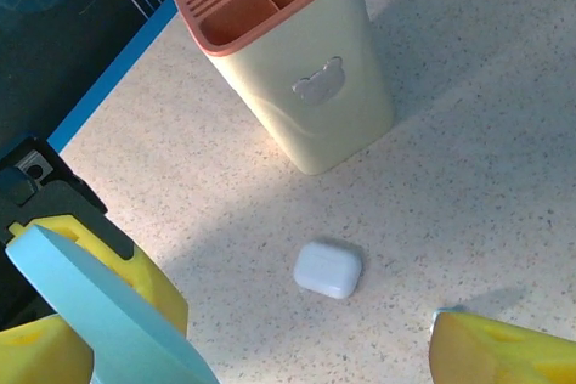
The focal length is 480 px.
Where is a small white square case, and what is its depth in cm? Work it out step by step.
Position in the image: (328, 269)
Edges: (296, 258), (357, 279)
Apparent span = √((357 - 296)² + (279 - 258)²) = 65 px
True span ≈ 5.8 cm
Depth = focal length · true span / apparent span = 480 · 5.8 / 65 = 42.8 cm
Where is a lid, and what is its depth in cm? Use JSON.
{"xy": [112, 333], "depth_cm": 8.5}
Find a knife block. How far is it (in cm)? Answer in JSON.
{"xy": [288, 48], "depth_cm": 36.2}
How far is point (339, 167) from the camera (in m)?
0.496
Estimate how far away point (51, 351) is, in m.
0.077
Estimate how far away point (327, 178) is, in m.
0.495
